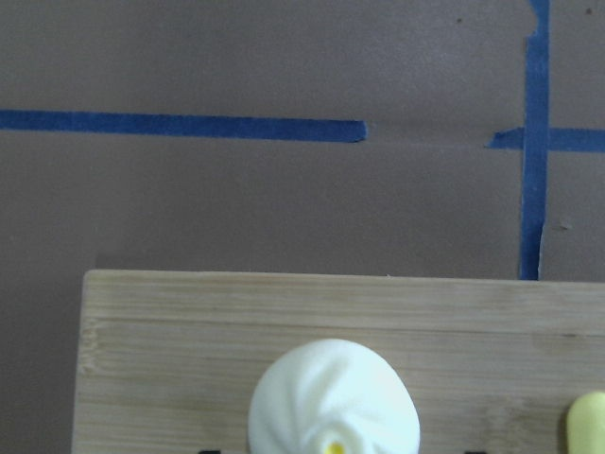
The depth of point (551, 270) is 181 mm.
The distance separating point (76, 26) and point (40, 416) is roughly 184 mm.
Weighing point (76, 26) against point (121, 298) for camera distance, the nearer is point (121, 298).
Point (243, 262) is at a depth of 193 mm.
The direct distance between point (243, 262) and point (551, 270) works out to 130 mm.
Point (262, 48) is at a depth of 202 mm.
The straight-line distance between point (262, 48) and point (121, 298) is 127 mm.
The depth of point (184, 81) is 204 mm.
